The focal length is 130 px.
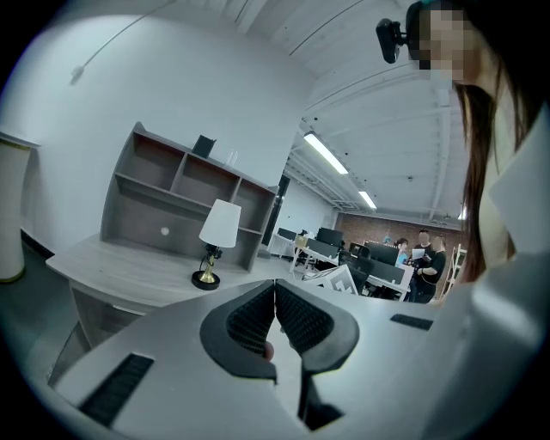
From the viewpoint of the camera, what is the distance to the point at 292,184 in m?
3.610

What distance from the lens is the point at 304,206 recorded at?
3921 millimetres

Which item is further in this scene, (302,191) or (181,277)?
(302,191)

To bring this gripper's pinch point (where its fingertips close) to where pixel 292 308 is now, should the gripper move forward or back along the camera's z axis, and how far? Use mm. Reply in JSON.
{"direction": "back", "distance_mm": 27}

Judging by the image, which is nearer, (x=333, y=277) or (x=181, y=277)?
(x=333, y=277)

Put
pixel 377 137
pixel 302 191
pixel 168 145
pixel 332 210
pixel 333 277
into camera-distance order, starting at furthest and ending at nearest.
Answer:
pixel 332 210 → pixel 302 191 → pixel 377 137 → pixel 168 145 → pixel 333 277

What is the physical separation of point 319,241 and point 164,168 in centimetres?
252.2

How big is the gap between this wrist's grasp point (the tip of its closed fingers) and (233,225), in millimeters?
325

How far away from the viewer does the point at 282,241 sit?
3649 millimetres

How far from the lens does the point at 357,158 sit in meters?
1.907

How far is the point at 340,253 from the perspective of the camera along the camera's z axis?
4.583 feet

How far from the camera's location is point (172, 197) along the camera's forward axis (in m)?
0.445

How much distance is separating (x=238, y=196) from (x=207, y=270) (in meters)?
0.380

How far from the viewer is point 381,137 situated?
1.229m

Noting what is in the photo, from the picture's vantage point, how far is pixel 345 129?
138.2cm

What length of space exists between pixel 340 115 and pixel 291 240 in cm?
265.6

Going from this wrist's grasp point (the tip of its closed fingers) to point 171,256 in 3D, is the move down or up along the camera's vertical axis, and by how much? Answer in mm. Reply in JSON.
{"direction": "down", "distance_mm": 102}

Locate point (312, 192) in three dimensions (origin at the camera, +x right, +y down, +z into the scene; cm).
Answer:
(122.9, -88.4, 400.9)

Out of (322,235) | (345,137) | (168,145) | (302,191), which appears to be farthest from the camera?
(302,191)

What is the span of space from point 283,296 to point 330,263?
8.496 feet

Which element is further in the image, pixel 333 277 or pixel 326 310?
pixel 333 277

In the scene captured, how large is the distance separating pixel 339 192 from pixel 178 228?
13.243 feet

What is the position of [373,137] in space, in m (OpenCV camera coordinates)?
(1.333, -1.099, 1.313)

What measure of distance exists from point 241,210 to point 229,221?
0.271m

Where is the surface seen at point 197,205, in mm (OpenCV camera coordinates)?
(-330, -59, 509)

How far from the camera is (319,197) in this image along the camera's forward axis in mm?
4203

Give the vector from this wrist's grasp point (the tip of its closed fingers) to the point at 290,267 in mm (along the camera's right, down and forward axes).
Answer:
(384, 1128, 2937)
